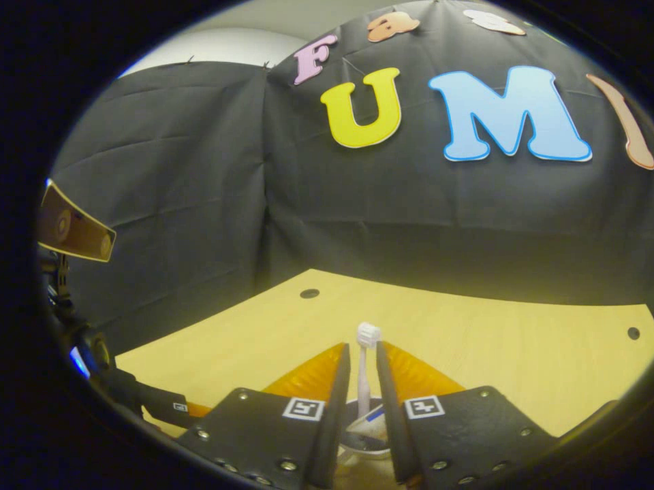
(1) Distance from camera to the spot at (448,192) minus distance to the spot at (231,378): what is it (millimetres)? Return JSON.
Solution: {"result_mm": 147}
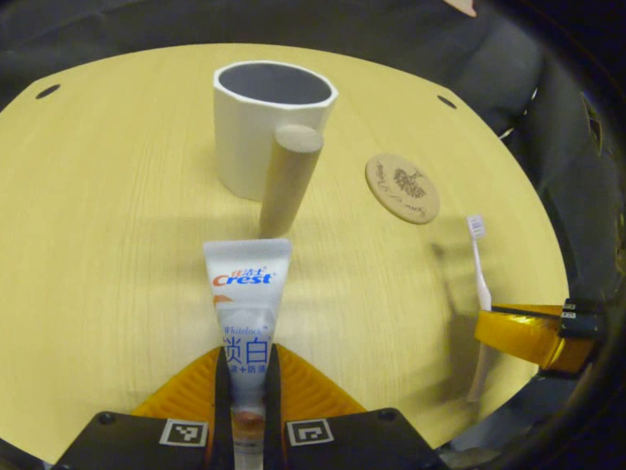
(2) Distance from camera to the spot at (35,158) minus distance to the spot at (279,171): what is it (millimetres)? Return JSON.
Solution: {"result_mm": 35}
